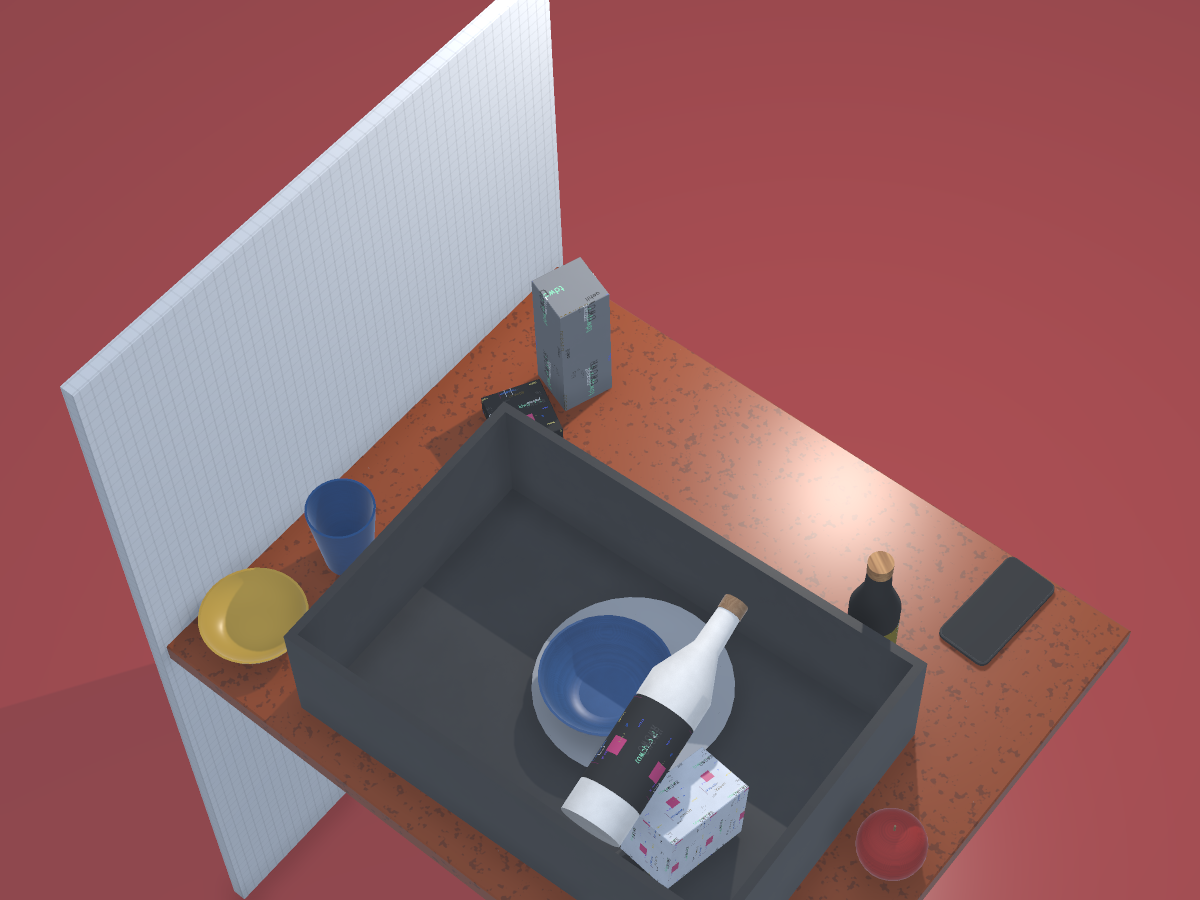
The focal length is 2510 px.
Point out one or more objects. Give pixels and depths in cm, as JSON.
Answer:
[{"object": "bottle", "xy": [651, 732], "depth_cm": 271.6}, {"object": "cup", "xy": [341, 521], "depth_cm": 306.7}]

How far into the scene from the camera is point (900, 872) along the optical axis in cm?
277.8

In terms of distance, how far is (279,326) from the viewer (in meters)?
2.82

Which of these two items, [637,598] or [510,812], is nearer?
[510,812]

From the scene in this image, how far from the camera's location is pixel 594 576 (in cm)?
305.0

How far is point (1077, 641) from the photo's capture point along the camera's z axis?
299.0cm

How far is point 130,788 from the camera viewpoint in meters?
3.71

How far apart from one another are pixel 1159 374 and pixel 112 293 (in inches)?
68.75

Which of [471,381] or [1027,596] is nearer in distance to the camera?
[1027,596]

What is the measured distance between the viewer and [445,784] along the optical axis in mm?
2826

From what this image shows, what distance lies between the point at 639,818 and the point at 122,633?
135.7 centimetres

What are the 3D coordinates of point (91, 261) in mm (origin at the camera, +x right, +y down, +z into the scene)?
(-865, -321, 4268)

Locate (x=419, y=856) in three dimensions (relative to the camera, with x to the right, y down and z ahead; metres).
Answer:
(-0.262, 0.591, 3.643)

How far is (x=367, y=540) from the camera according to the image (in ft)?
9.86

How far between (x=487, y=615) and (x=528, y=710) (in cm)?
13.9

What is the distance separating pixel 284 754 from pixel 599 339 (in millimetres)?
786

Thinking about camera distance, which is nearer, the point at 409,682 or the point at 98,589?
the point at 409,682

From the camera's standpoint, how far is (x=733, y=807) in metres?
2.79
